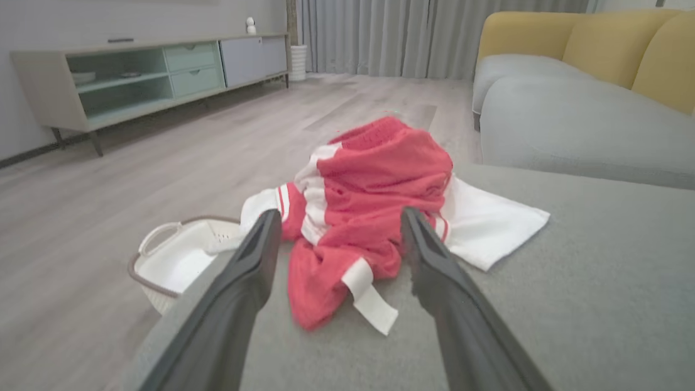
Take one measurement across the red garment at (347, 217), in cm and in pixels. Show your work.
Real size ≈ 20.6 cm
Endpoints: (291, 256), (445, 152)
Apparent size = √((445 - 291)² + (256 - 152)²) = 186 px
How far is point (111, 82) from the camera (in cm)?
153.7
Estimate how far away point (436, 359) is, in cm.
21.6
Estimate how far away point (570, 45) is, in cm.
222.0
